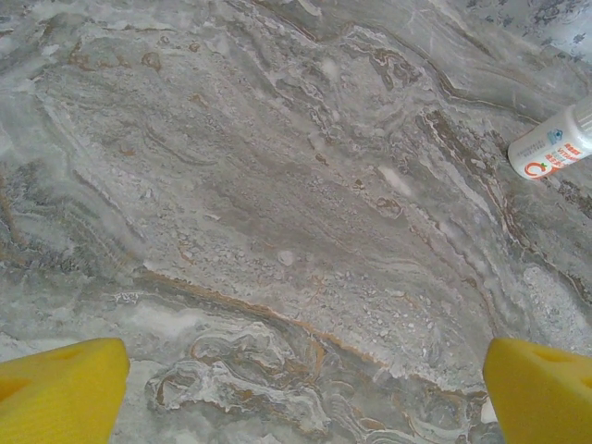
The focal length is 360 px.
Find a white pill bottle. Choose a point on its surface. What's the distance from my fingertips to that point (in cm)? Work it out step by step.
Where the fingertips would meet: pixel (305, 359), depth ≈ 9.3 cm
White pill bottle: pixel (560, 142), depth ≈ 29.8 cm
Forward = object depth - fingertip depth = 29.8 - 9.3 = 20.5 cm
Right of the fingertips ≈ 21.4 cm
Down from the fingertips ≈ -10.1 cm
Total distance = √(forward² + right² + down²) = √(20.5² + 21.4² + (-10.1)²) = 31.3 cm
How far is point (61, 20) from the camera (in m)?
0.24
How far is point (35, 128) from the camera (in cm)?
21.4
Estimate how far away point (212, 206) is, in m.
0.23
